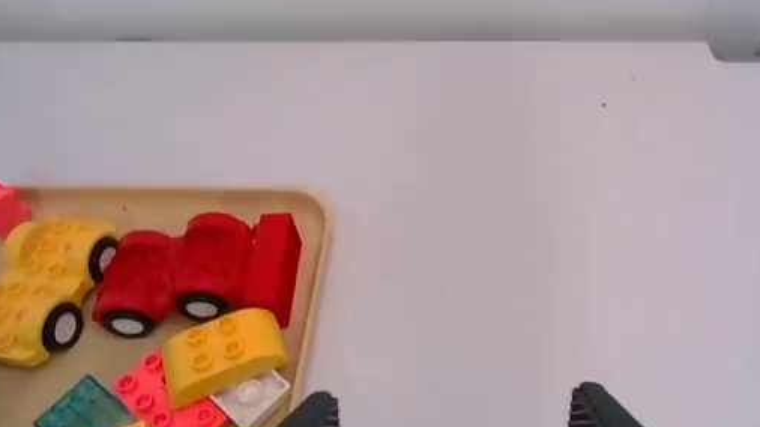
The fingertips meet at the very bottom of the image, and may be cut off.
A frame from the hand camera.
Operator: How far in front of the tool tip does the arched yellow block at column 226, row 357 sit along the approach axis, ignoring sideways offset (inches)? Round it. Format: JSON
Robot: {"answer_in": 7}
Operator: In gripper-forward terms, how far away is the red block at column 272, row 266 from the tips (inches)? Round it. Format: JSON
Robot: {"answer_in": 9}
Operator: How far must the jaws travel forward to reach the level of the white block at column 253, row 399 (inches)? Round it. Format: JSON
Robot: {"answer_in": 6}
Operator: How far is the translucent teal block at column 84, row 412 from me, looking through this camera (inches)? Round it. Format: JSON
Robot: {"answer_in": 11}
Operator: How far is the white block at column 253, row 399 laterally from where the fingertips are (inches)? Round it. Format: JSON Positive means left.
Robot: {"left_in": 4}
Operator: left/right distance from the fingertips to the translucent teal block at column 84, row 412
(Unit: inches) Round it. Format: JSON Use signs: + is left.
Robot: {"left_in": 7}
